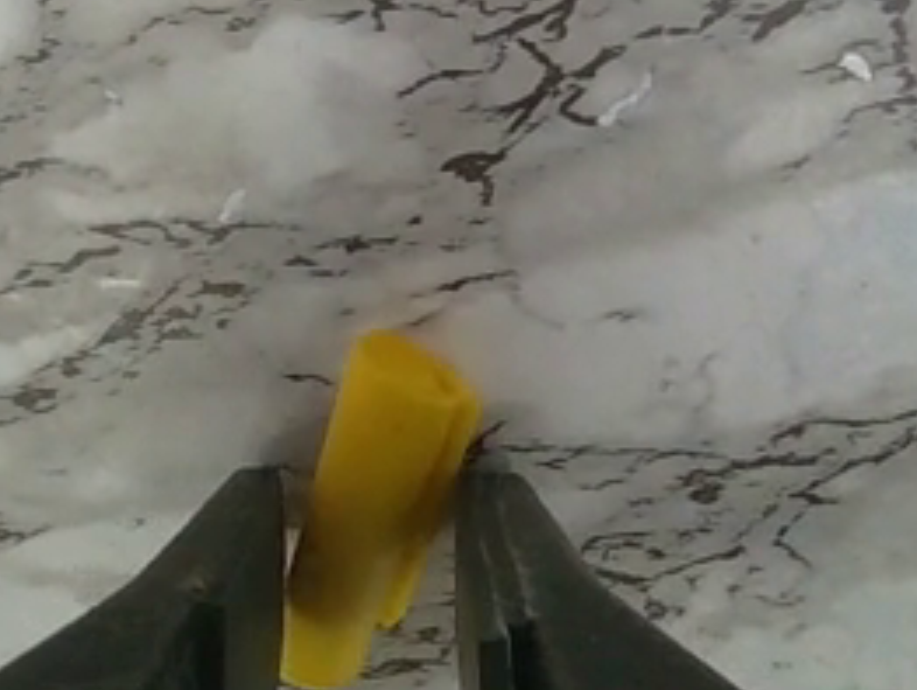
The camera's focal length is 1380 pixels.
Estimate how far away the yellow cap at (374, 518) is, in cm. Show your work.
True size ≈ 1.4 cm
Endpoints: (309, 497), (432, 538)
Apparent size = √((432 − 309)² + (538 − 497)²) = 130 px
Depth = focal length × true size ÷ apparent size = 1380 × 1.4 ÷ 130 = 14.9 cm
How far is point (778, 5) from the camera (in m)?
0.125
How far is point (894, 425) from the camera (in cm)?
14.4
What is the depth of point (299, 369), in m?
0.145
